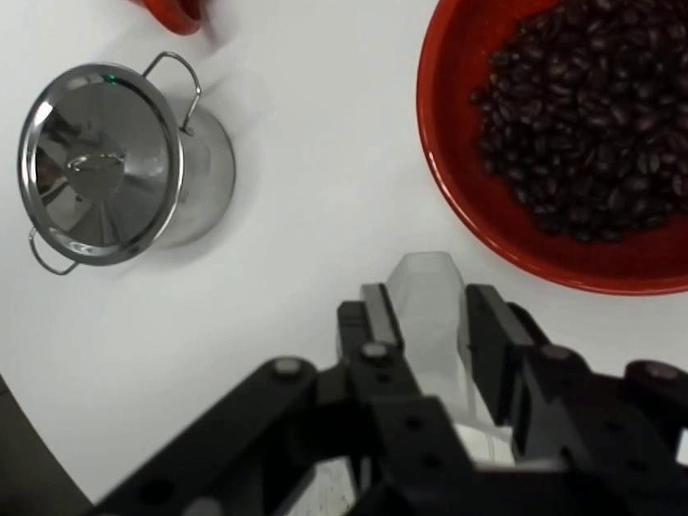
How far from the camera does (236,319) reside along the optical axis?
1.155 feet

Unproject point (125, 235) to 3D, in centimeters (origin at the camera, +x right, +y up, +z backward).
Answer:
(-10.7, 1.1, -29.0)

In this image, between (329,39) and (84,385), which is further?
(84,385)

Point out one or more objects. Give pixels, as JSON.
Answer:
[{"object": "handle", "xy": [425, 278]}]

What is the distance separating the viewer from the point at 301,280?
1.115ft

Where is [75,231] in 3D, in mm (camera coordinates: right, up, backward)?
(-136, 14, -297)

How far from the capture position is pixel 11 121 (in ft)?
1.260

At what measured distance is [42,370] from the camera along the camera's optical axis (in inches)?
15.43

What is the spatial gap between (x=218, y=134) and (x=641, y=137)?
0.689 feet

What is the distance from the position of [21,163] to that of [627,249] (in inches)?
11.57

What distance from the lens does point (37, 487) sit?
1.362 m

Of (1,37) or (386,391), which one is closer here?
(386,391)

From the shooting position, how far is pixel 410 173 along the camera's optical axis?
0.319m

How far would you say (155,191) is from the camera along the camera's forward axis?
284 millimetres

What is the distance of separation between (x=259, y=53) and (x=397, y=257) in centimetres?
13.9

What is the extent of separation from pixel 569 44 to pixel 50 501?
1.492 meters

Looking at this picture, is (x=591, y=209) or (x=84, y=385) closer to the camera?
(x=591, y=209)

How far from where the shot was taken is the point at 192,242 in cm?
35.1
